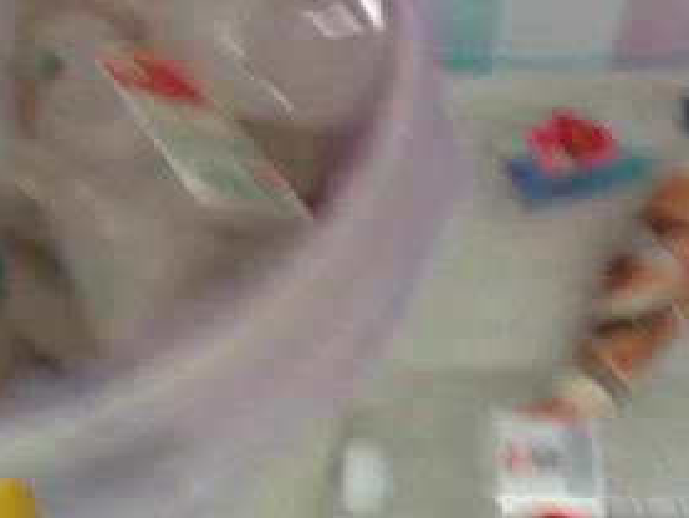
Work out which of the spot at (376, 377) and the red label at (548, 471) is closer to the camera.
The red label at (548, 471)
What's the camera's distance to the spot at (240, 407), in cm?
25.2 cm
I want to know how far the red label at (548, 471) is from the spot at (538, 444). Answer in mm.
15 mm
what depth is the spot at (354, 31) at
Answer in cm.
30.6 cm
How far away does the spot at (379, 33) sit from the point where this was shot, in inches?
11.5 in
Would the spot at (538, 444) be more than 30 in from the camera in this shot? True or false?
False
